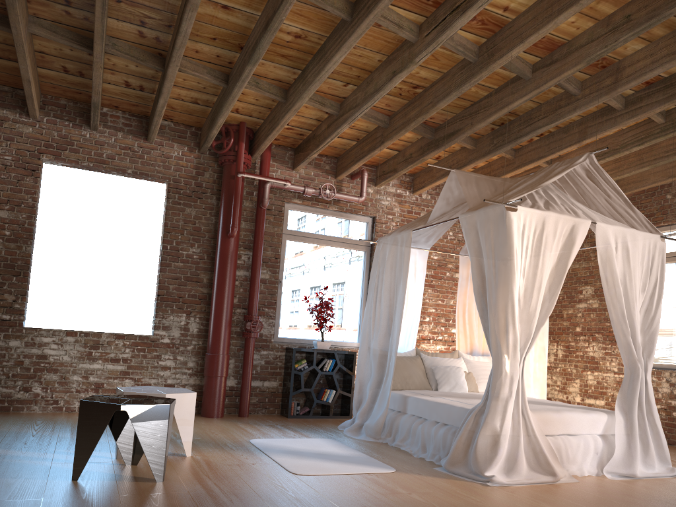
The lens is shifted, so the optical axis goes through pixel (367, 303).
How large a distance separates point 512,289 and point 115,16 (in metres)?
3.89

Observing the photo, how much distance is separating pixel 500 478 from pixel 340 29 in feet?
12.1

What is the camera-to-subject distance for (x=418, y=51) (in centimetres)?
466

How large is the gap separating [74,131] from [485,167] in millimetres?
4934

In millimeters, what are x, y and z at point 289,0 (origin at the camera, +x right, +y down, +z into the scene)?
(-544, -2096, 4020)

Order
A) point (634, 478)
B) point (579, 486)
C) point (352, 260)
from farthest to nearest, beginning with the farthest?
point (352, 260) → point (634, 478) → point (579, 486)

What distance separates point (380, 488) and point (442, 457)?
1071 millimetres

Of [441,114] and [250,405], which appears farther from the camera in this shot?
[250,405]

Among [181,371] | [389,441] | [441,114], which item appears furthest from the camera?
[181,371]

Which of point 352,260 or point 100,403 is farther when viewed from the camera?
point 352,260

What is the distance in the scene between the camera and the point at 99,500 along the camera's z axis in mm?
3167

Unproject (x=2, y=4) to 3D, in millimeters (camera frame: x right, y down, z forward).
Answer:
(-2929, -2398, 4660)

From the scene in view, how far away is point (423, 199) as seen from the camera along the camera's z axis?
8.26m

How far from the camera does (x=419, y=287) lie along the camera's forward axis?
6712 millimetres

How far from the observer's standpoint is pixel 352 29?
4415 mm

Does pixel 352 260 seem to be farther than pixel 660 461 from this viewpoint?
Yes

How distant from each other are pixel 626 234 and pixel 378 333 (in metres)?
2.55

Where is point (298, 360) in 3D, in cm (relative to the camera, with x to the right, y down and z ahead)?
(-84, 70, 721)

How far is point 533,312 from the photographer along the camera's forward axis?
4.53 metres

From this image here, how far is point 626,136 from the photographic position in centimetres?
638

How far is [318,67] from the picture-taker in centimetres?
505

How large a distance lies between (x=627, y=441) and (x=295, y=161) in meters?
4.95

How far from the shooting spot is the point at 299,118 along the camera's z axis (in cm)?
653
